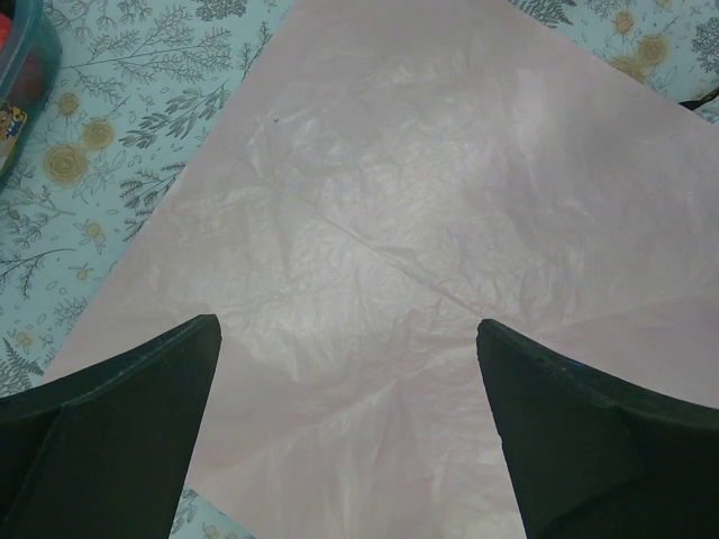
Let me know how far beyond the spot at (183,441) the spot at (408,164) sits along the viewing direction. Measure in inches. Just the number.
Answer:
11.5
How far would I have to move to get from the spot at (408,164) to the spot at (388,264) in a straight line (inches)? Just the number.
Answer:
3.8
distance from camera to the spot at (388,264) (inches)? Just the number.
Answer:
16.1
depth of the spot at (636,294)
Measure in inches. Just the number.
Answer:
16.5
